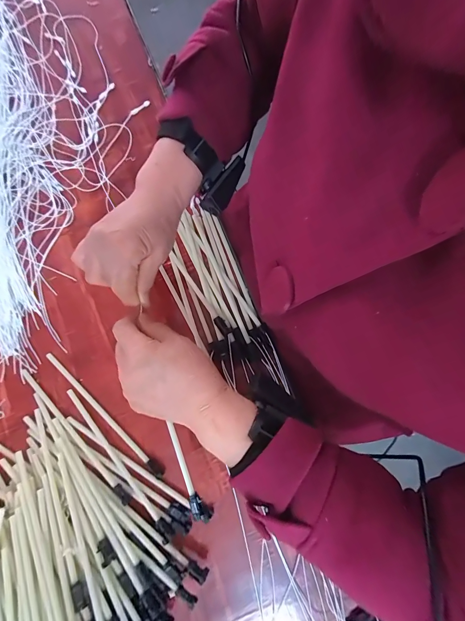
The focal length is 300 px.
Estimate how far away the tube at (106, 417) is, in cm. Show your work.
Edges: (46, 357), (163, 475)
Physical size ≈ 19.6 cm
Size in the image = sqrt((163 - 46)^2 + (475 - 357)^2) = 166 px
Distance = focal length * physical size / size in the image = 300 * 19.6 / 166 = 35.4 cm
